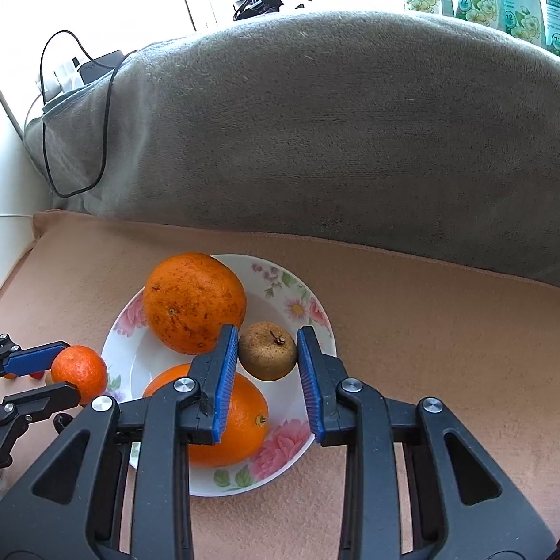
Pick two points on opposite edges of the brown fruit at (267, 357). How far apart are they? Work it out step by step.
Real span ~ 2.7 cm
Endpoints: (267, 321), (267, 381)
Span in the image = 381 - 321 = 60 px
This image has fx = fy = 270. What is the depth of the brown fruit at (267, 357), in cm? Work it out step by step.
Distance from the camera = focal length * real span / span in the image = 270 * 2.7 / 60 = 12.2 cm
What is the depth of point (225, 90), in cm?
13.9
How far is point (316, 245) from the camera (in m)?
0.23
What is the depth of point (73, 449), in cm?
4.6
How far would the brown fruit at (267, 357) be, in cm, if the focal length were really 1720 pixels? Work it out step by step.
Distance from the camera = focal length * real span / span in the image = 1720 * 2.7 / 60 = 77.4 cm
